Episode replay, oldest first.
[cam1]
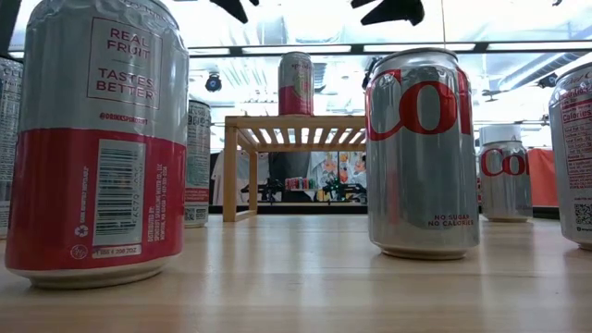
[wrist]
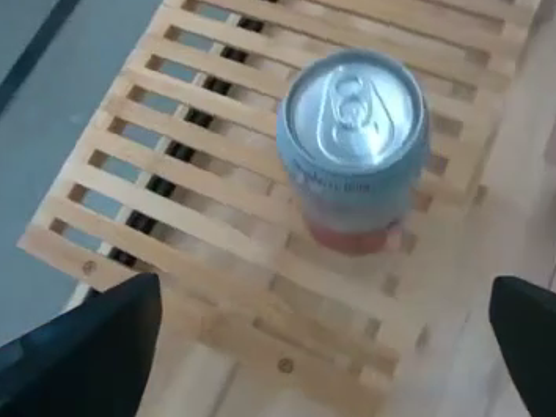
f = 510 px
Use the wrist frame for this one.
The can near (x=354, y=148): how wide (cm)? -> ~5.9 centimeters.
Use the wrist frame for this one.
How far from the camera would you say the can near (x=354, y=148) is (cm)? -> ~19.4 centimeters.
